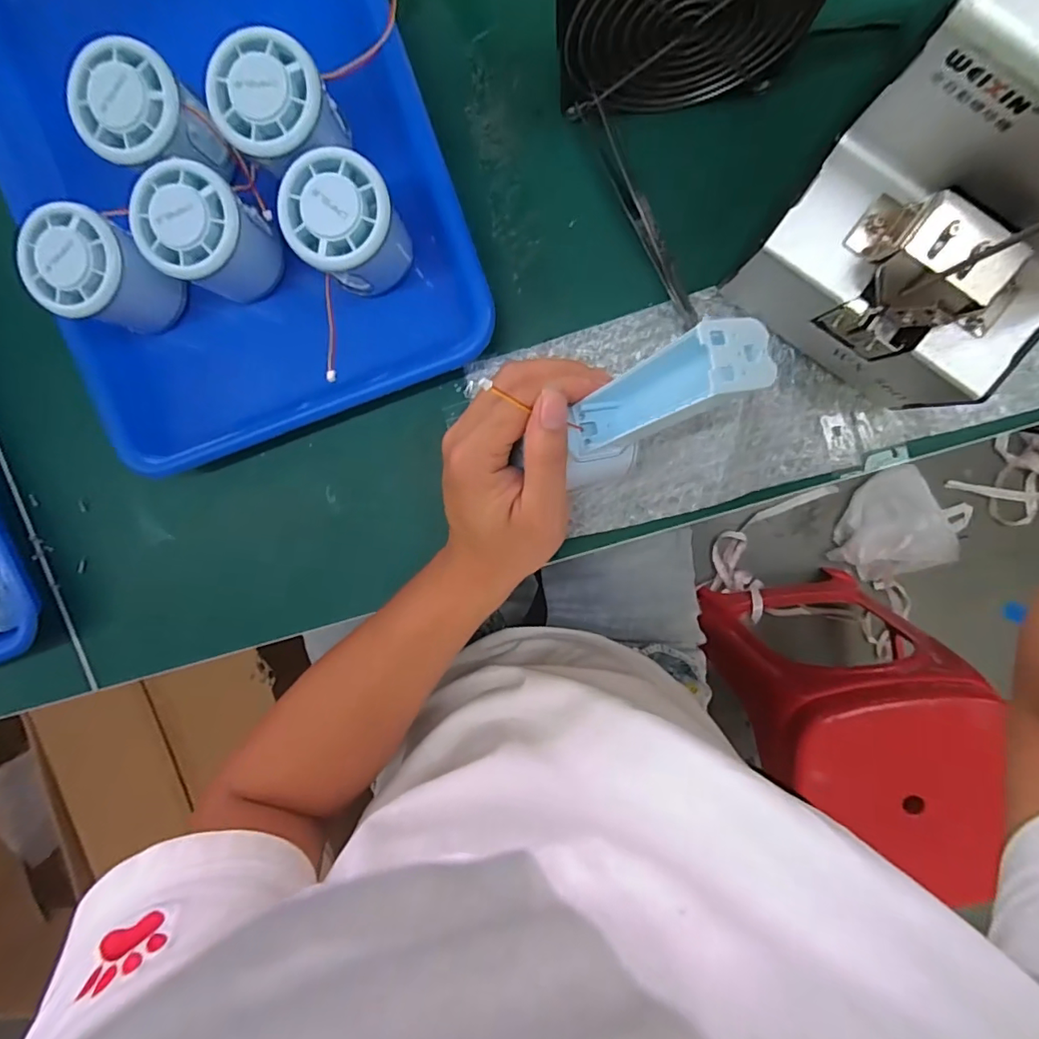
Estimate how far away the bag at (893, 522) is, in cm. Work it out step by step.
Endpoints: (834, 529), (960, 529)
Physical size: about 23.6 cm
Size in pixels = 960 - 834 = 126 px
Focal length: about 530 px
Distance from the camera = focal length * physical size / size in pixels = 530 * 23.6 / 126 = 99.3 cm
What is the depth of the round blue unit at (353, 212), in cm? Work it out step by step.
Endpoints: (351, 149), (351, 291)
Physical size: about 7.8 cm
Size in pixels = 291 - 149 = 142 px
Distance from the camera = focal length * physical size / size in pixels = 530 * 7.8 / 142 = 29.1 cm
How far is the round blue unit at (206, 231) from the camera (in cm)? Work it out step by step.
Endpoints: (139, 177), (269, 294)
Physical size: about 10.0 cm
Size in pixels = sqrt((269 - 139)^2 + (294 - 177)^2) = 175 px
Distance from the camera = focal length * physical size / size in pixels = 530 * 10.0 / 175 = 30.3 cm
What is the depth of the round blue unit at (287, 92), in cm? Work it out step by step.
Endpoints: (233, 32), (295, 157)
Physical size: about 7.6 cm
Size in pixels = sqrt((295 - 233)^2 + (157 - 32)^2) = 140 px
Distance from the camera = focal length * physical size / size in pixels = 530 * 7.6 / 140 = 28.8 cm
